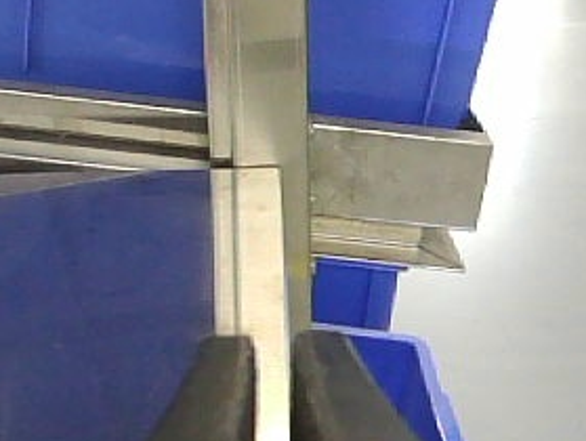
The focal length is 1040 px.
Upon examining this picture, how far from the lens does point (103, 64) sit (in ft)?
2.428

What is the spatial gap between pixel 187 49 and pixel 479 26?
0.684 ft

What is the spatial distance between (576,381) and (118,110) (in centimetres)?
141.3

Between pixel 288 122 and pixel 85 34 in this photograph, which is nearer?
pixel 288 122

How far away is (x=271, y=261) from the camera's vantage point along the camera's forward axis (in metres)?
0.550

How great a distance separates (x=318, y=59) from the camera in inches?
29.30

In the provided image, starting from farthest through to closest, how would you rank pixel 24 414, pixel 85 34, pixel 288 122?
pixel 85 34 > pixel 288 122 > pixel 24 414

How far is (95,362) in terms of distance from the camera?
460 mm

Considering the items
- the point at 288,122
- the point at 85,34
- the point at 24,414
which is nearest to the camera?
the point at 24,414

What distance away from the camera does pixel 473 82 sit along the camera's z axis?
75.8 centimetres

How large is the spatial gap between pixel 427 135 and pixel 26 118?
27.8cm

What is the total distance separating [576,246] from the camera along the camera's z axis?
7.763 feet

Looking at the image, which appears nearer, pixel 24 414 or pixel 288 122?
pixel 24 414

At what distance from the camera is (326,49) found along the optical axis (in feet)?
2.434

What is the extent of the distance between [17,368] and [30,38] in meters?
0.341

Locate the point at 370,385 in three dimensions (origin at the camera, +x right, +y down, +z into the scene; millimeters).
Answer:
(8, 16, 105)

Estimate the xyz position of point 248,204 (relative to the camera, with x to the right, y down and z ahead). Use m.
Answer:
(-0.026, -0.009, 0.612)

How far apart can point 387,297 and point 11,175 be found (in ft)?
1.880

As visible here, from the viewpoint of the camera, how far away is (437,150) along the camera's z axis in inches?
28.73

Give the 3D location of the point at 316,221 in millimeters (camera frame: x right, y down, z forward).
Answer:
(17, 1, 769)

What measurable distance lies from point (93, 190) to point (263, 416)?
25.2 cm

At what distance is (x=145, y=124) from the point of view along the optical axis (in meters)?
0.705
